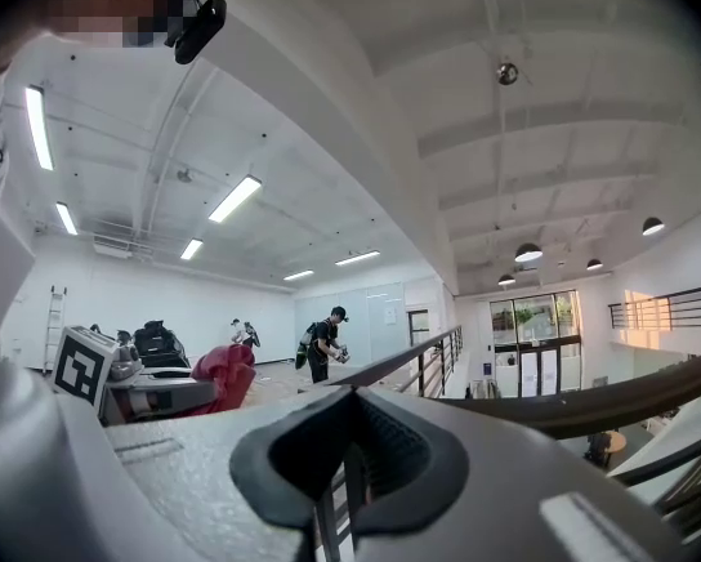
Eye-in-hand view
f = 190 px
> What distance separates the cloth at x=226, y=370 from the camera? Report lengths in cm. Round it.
approx. 19 centimeters
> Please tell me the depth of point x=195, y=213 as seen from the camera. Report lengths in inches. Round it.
approx. 135 inches
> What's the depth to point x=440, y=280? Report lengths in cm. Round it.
approx. 446 centimeters
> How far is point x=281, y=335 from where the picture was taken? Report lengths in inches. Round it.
approx. 257 inches
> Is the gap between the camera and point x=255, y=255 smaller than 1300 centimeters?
yes
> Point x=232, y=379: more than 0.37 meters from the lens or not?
no
